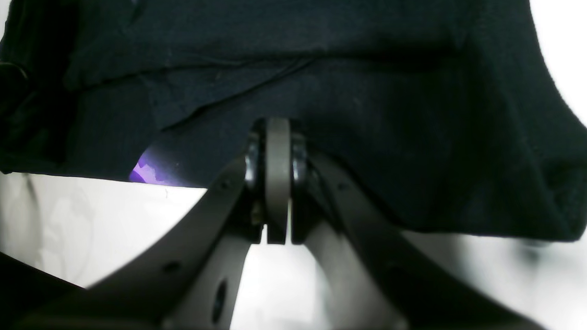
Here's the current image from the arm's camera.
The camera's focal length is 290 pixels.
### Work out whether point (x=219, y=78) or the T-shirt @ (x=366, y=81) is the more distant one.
point (x=219, y=78)

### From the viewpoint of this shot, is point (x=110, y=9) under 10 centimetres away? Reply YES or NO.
NO

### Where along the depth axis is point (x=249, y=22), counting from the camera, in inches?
6.6

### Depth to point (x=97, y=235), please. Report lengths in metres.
0.264

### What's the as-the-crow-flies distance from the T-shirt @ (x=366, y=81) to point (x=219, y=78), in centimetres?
8.6

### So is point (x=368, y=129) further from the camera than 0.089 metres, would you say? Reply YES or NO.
YES

